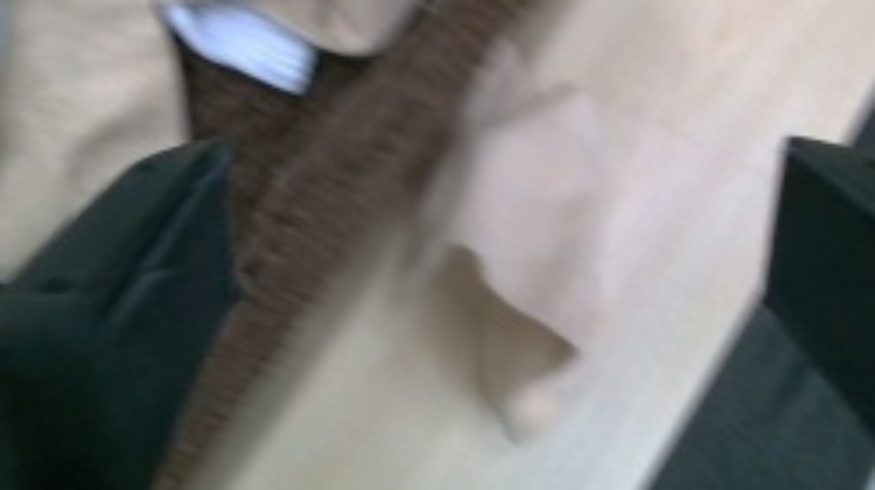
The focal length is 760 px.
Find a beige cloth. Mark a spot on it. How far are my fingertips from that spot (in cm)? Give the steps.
Where the fingertips would meet: at (496, 180), depth ~ 11.2 cm
Beige cloth: at (512, 208), depth ~ 27.1 cm
Ahead = object depth - fingertip depth = 27.1 - 11.2 = 15.9 cm
Right of the fingertips ~ 2.1 cm
Down from the fingertips ~ 2.0 cm
Distance = sqrt(ahead**2 + right**2 + down**2) = sqrt(15.9**2 + 2.1**2 + 2.0**2) = 16.2 cm
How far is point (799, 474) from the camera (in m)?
0.363
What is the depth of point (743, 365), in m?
0.376
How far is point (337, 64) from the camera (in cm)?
25.4
